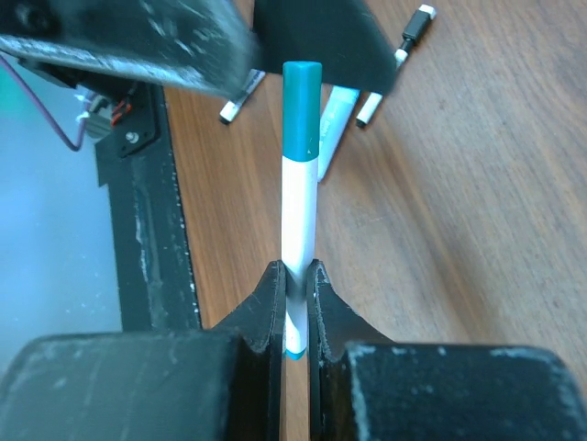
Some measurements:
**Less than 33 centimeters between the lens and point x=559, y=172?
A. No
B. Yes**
B.

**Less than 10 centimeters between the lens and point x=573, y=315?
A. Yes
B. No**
B.

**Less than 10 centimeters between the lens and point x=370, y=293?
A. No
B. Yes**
A.

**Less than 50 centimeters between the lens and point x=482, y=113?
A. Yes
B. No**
A.

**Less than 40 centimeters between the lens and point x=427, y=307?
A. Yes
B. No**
A.

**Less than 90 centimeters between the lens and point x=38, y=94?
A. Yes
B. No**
A.

